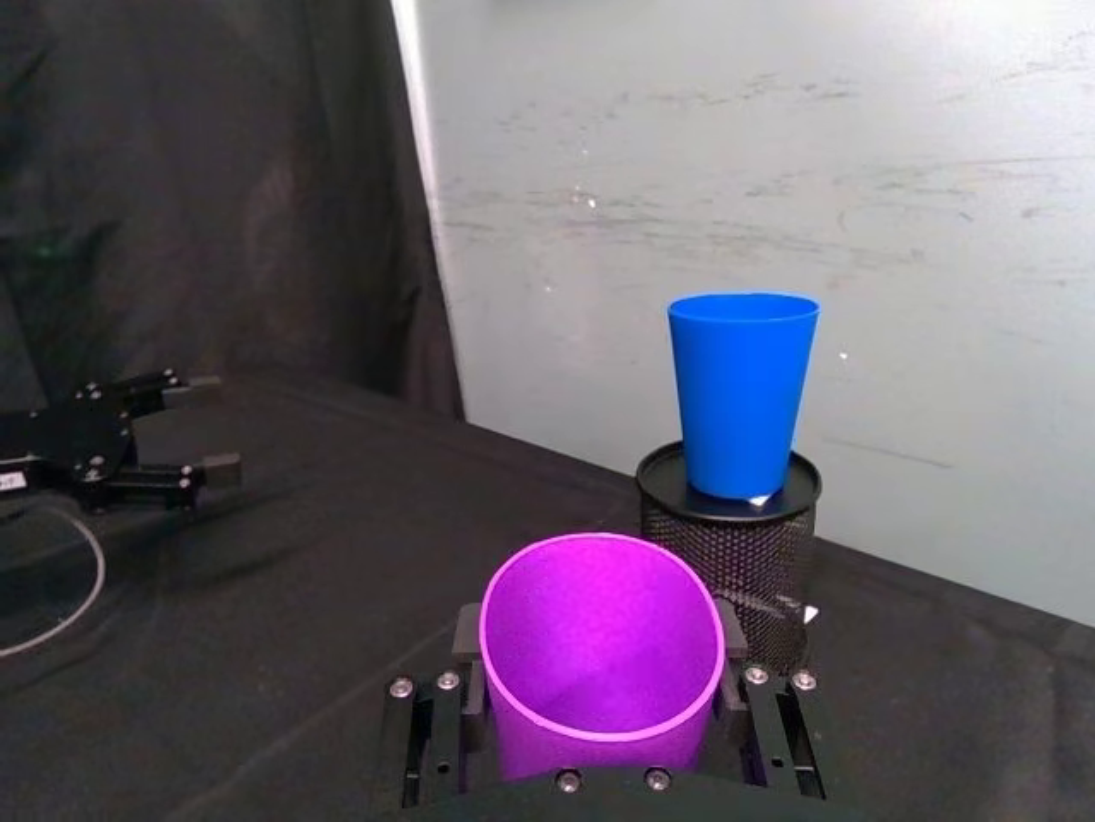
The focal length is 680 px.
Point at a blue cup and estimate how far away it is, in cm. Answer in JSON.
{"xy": [739, 343], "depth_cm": 26.7}
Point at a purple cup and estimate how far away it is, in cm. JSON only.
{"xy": [603, 643], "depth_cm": 17.0}
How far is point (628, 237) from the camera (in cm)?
81.0
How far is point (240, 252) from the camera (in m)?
0.857
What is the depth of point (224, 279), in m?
0.852
